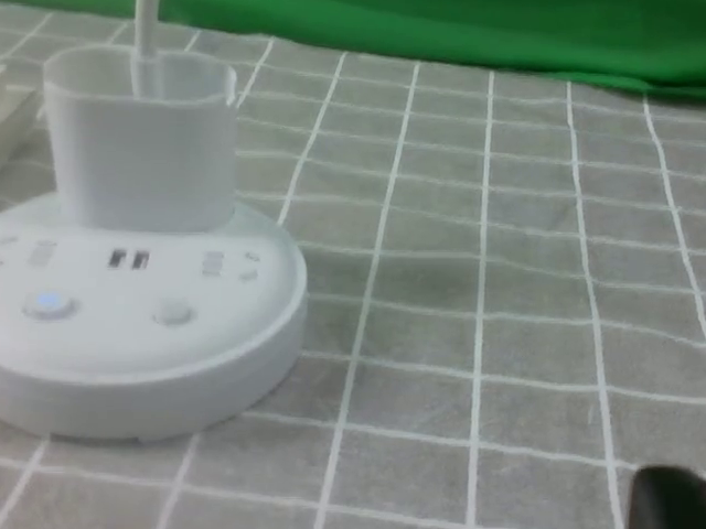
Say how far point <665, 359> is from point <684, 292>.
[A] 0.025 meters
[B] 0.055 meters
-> [B] 0.055 meters
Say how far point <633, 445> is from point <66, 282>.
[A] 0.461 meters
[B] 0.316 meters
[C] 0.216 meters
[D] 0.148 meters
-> [C] 0.216 meters
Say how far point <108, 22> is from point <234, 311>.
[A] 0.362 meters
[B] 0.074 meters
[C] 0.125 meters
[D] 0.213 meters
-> [A] 0.362 meters
